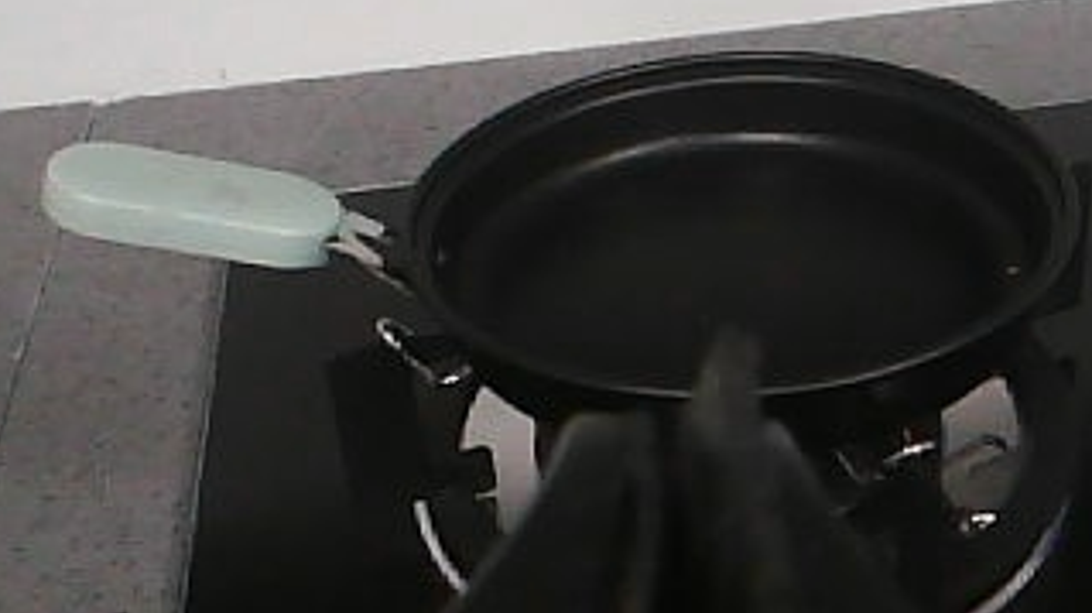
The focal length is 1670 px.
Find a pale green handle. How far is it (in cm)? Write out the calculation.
Location: (111, 190)
Edge pixels: (47, 181), (341, 230)
Size in pixels = sqrt((341 - 47)^2 + (230 - 181)^2) = 298 px
Real size ≈ 6.4 cm
Depth = focal length * real size / size in pixels = 1670 * 6.4 / 298 = 35.9 cm
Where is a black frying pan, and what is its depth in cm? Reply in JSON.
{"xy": [854, 214], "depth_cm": 45.3}
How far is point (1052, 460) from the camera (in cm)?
43.8
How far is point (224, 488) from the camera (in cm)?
46.4
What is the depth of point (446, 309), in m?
0.38
